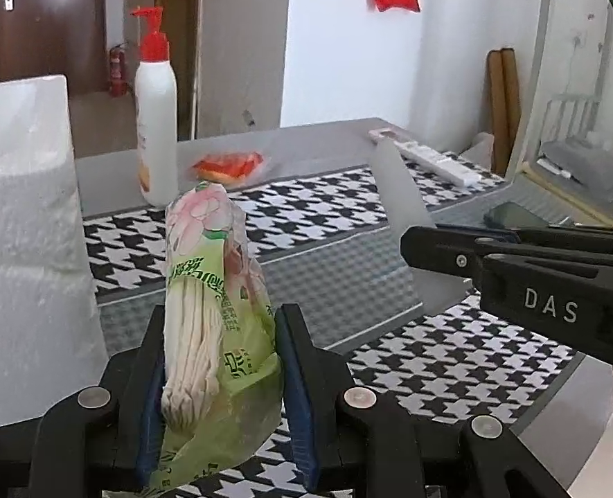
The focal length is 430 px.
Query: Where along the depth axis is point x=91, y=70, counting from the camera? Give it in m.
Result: 3.17 metres
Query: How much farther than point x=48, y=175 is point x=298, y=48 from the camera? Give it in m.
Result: 1.28 metres
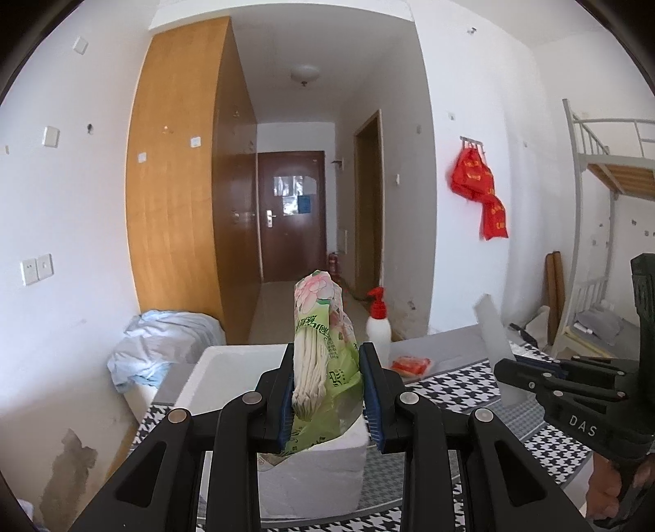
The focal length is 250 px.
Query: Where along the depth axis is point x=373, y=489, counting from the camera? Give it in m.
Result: 0.24 metres
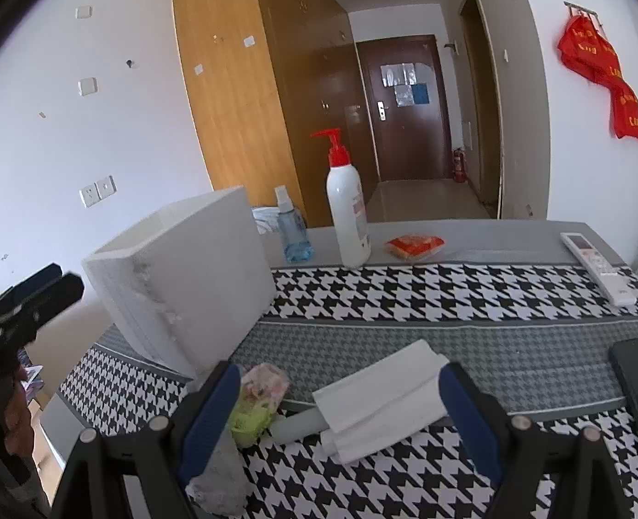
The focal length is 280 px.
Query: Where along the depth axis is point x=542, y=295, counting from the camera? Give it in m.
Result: 0.26 metres
